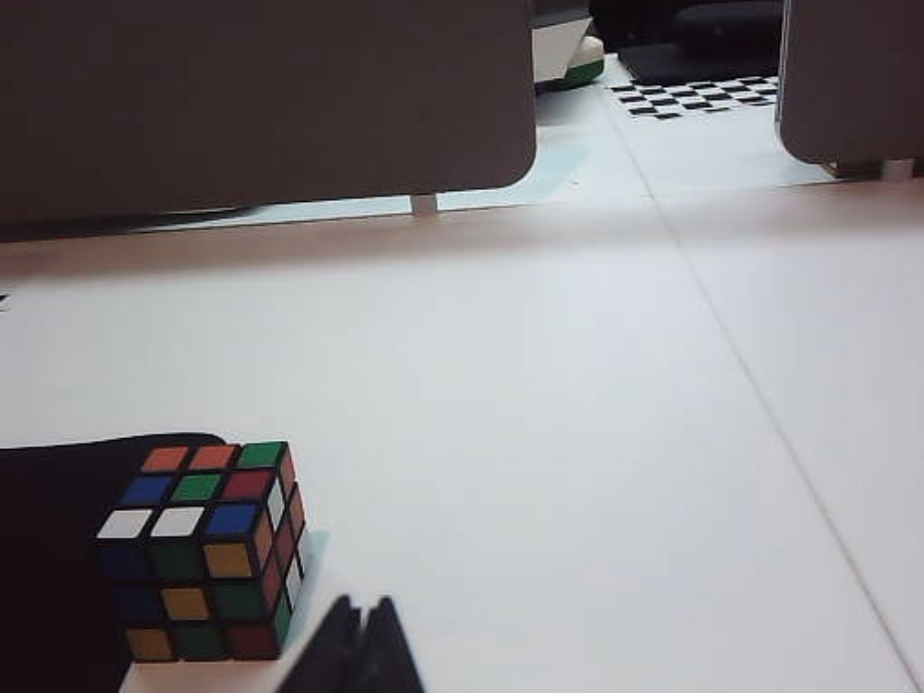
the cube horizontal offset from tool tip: left: 0.077 m
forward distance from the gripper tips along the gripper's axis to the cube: 0.138 m
